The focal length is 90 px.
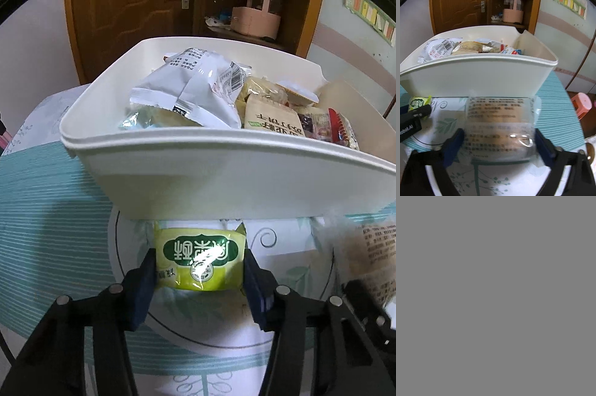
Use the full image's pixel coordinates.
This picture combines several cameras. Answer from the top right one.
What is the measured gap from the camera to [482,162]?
0.323 feet

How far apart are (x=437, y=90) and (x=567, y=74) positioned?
1.245 metres

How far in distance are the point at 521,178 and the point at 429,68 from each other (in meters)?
0.192

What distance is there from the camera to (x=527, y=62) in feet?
0.312

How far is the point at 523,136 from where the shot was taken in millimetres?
83

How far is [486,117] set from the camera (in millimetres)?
91

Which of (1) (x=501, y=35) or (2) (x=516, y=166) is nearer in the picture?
(2) (x=516, y=166)

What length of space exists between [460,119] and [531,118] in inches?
4.07

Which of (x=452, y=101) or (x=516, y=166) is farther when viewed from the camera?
(x=452, y=101)

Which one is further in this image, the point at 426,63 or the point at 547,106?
the point at 547,106

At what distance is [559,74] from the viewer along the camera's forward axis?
0.881 m

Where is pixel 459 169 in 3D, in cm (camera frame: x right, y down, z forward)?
(-5.3, 9.5, 8.9)

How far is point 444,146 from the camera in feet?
0.211

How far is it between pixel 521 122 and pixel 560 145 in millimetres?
96

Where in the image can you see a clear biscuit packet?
(499,125)

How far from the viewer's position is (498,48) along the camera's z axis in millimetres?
186

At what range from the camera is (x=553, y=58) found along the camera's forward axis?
0.107 m

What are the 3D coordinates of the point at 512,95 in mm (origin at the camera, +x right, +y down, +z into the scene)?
(24, -5, 152)
